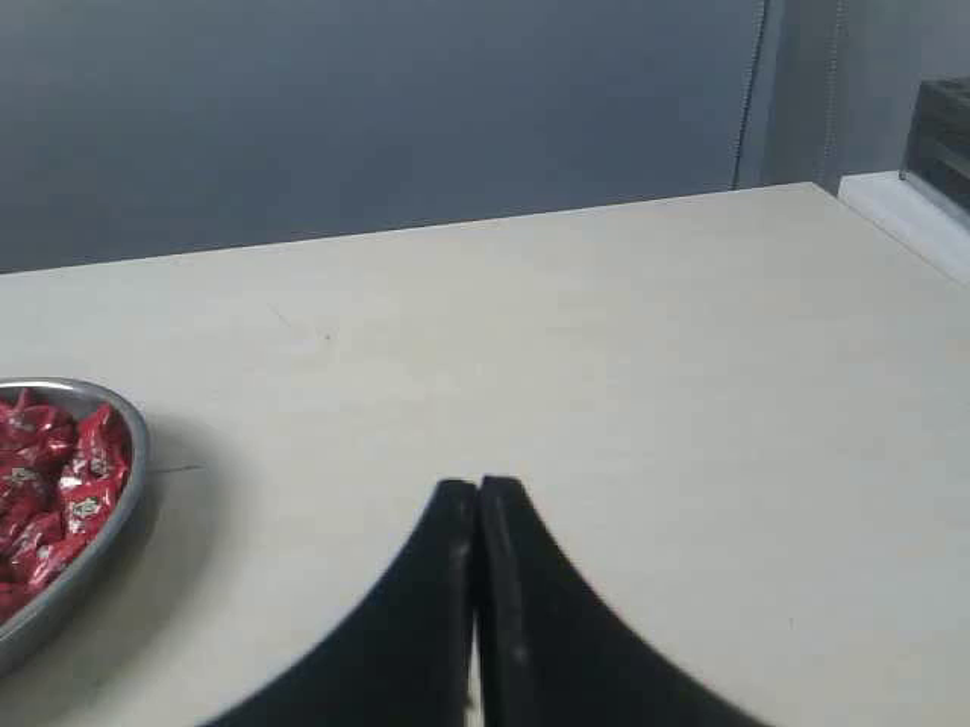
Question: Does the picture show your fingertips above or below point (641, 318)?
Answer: Below.

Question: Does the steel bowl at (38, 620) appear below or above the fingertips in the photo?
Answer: Below.

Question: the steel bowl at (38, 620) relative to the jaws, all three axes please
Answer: 7.0 inches left; 5.6 inches down; 5.7 inches forward.

